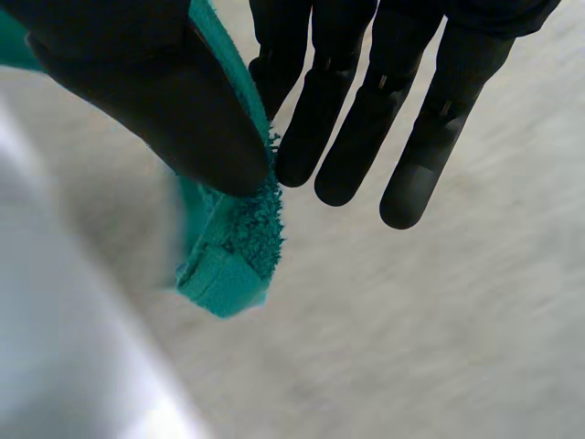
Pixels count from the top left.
The scene depth at the surface at x=507, y=308 is 0.54 meters.
The distance of the surface at x=516, y=179 from the surface at x=500, y=193 is about 0.04 meters.
From the lens, the surface at x=505, y=257 is about 0.54 meters away.
The estimated depth of the surface at x=583, y=165 from the camera is 0.56 meters.
The image puts the surface at x=500, y=193 at a depth of 0.55 meters.
The distance from the camera to the surface at x=516, y=179 is 0.55 meters.
